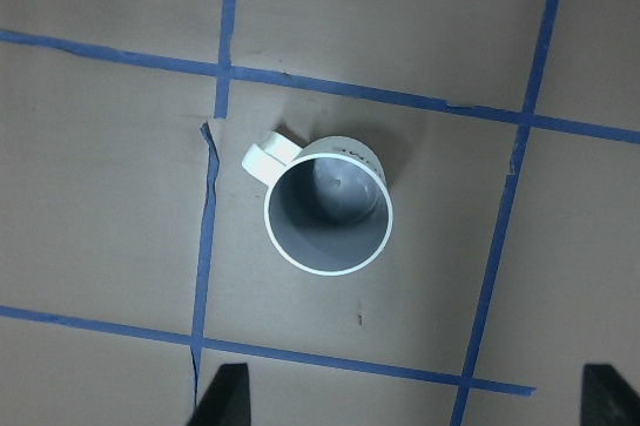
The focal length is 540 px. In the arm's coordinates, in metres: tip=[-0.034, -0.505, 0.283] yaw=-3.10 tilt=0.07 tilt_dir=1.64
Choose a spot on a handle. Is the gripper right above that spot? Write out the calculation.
Handle: pixel (265, 161)
Spot straight below the gripper: (389, 210)
Offset right in the picture ≈ -0.081 m
Offset up in the picture ≈ 0.035 m
Picture right, in the arm's axes = (cos(yaw), sin(yaw)) = (cos(-3.10), sin(-3.10)) = (-0.999, -0.042)
Picture up, in the arm's axes = (-sin(yaw), cos(yaw)) = (0.042, -0.999)
Move = offset right * picture right + offset up * picture up = -0.081 * (-0.999, -0.042) + 0.035 * (0.042, -0.999) = (0.082, -0.032) m
Target = tip + move = (-0.034, -0.505) + (0.082, -0.032) = (0.048, -0.537) m
Length of the move = sqrt(0.082^2 + (-0.032)^2) = 0.088 m
Lined up (within 0.02 m)? 0.088 >= 0.02, so no
